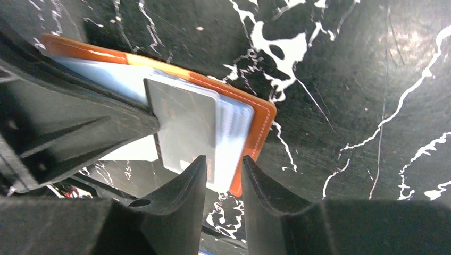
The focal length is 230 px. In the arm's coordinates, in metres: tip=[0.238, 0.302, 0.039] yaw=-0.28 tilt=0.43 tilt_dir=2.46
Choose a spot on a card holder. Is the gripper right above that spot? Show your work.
Card holder: pixel (63, 47)
Going straight down, the gripper lands at: (230, 145)
Offset right in the image ≈ -0.115 m
Offset up in the image ≈ 0.054 m
Image right, in the arm's axes = (cos(yaw), sin(yaw)) = (cos(-0.28), sin(-0.28)) = (0.961, -0.276)
Image up, in the arm's axes = (-sin(yaw), cos(yaw)) = (0.276, 0.961)
Move = offset right × image right + offset up × image up = -0.115 × (0.961, -0.276) + 0.054 × (0.276, 0.961) = (-0.096, 0.084) m
New position = tip + move = (0.238, 0.302) + (-0.096, 0.084) = (0.142, 0.386) m
Length of the move = √((-0.096)² + 0.084²) = 0.128 m
Lined up (within 0.02 m)? 0.128 ≥ 0.02, so no
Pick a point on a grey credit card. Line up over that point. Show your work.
Grey credit card: pixel (183, 104)
Going straight down, the gripper lands at: (230, 145)
Offset right in the image ≈ -0.032 m
Offset up in the image ≈ 0.026 m
Image right, in the arm's axes = (cos(yaw), sin(yaw)) = (cos(-0.28), sin(-0.28)) = (0.961, -0.276)
Image up, in the arm's axes = (-sin(yaw), cos(yaw)) = (0.276, 0.961)
Move = offset right × image right + offset up × image up = -0.032 × (0.961, -0.276) + 0.026 × (0.276, 0.961) = (-0.024, 0.034) m
New position = tip + move = (0.238, 0.302) + (-0.024, 0.034) = (0.214, 0.336) m
Length of the move = √((-0.024)² + 0.034²) = 0.042 m
Already lined up (within 0.02 m)? 0.042 ≥ 0.02, so no
